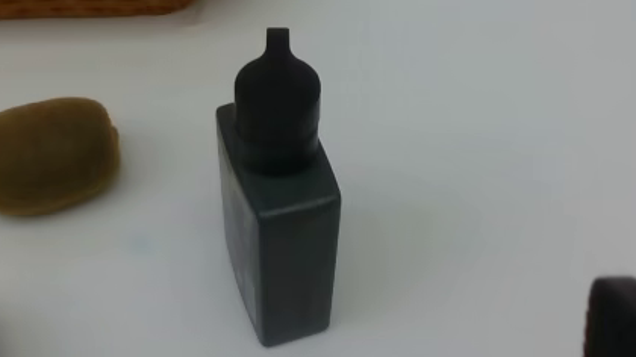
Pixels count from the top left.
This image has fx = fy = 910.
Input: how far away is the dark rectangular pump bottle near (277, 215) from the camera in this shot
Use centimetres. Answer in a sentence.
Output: The camera depth at the dark rectangular pump bottle near (277, 215) is 33 centimeters.
